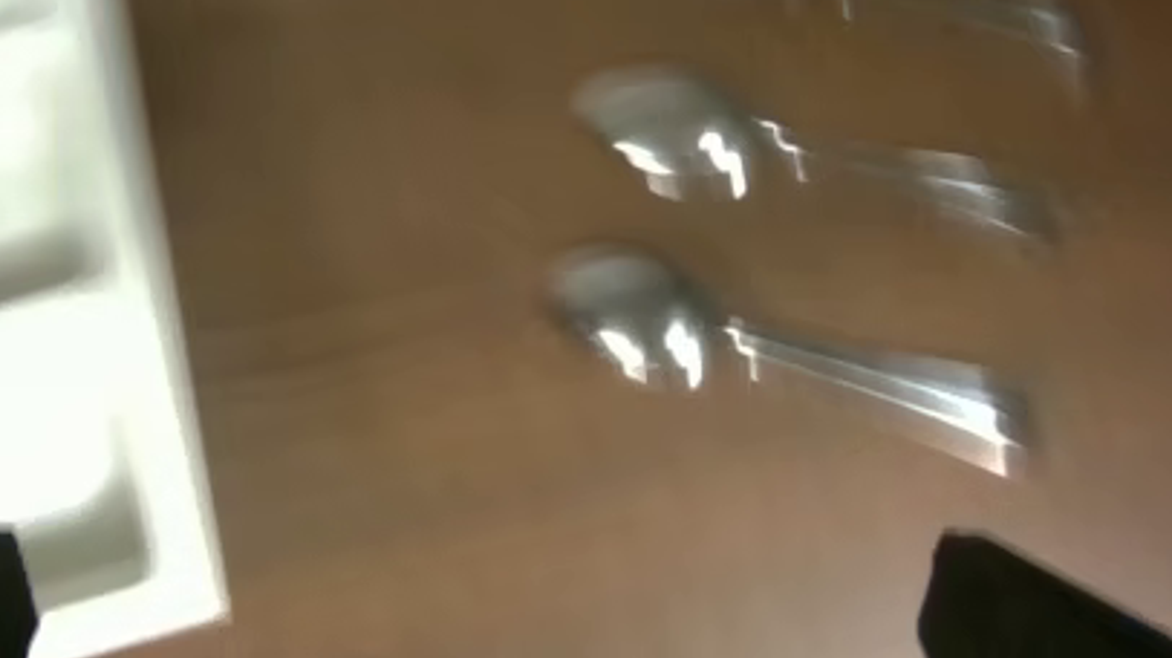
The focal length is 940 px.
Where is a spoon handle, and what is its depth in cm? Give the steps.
Location: (951, 180)
Endpoints: (768, 139), (1051, 210)
Size in pixels = √((1051 − 768)² + (210 − 139)²) = 292 px
Physical size ≈ 11.5 cm
Depth = focal length × physical size / size in pixels = 940 × 11.5 / 292 = 37.0 cm
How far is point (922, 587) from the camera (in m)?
0.334
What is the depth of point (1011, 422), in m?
0.350
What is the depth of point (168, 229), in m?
0.374
